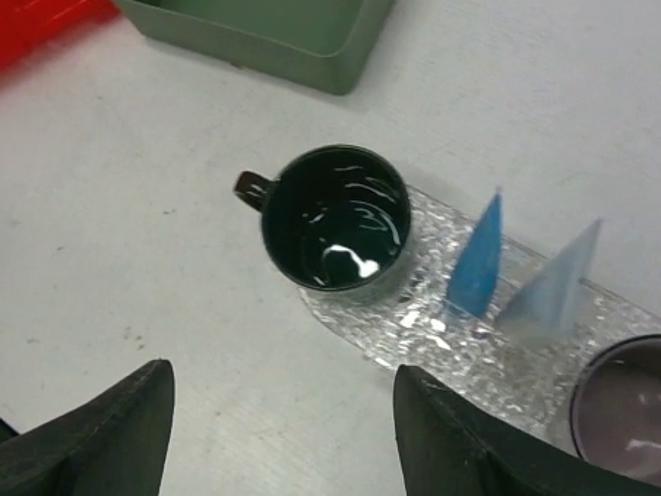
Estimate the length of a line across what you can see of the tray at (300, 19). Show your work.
Physical size ≈ 19.7 cm
Edge pixels: (135, 24), (382, 24)
Apparent size = 382 − 135 = 247 px
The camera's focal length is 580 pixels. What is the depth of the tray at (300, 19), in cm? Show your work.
Distance = focal length × physical size / apparent size = 580 × 19.7 / 247 = 46.3 cm
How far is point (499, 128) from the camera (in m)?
0.41
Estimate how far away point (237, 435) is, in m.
0.42
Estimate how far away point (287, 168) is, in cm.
34.3
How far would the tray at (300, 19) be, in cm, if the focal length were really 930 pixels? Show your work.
Distance = focal length × physical size / apparent size = 930 × 19.7 / 247 = 74.2 cm
